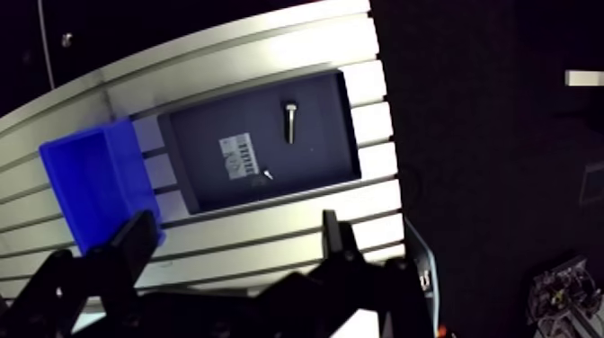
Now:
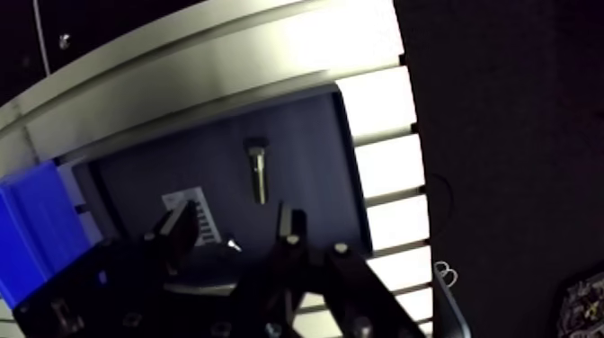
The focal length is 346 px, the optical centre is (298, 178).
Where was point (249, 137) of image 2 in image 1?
[284, 99]
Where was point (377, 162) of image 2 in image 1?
[363, 119]
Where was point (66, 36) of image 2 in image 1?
[69, 35]
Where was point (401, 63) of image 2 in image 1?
[377, 58]
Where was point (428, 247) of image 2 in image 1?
[397, 181]
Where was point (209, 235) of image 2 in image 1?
[250, 168]
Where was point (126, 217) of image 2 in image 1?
[188, 157]
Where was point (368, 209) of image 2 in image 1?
[359, 150]
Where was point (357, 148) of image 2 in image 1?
[352, 110]
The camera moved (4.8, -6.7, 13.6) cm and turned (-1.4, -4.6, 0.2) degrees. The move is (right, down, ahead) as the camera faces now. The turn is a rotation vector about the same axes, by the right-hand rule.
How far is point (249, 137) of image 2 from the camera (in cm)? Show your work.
In image 1: (284, 99)
Lens distortion: small
Without the rotation = (284, 99) rotated by (1.4, 4.6, -0.2) degrees = (312, 90)
Shift in x = 312 - 249 = 63 px
Pixels from centre = 312 - 298 = 14 px
Depth = (focal length * move right - pixels from centre * move ahead) / shift = (346 * 4.8 - 14 * 13.6) / 63 = (1660.8 - 190.4) / 63 = 1470.4 / 63 = 23.3 cm
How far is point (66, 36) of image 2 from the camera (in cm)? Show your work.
In image 1: (69, 35)
Lens distortion: too large to triangulate
Depth: about 111.1 cm
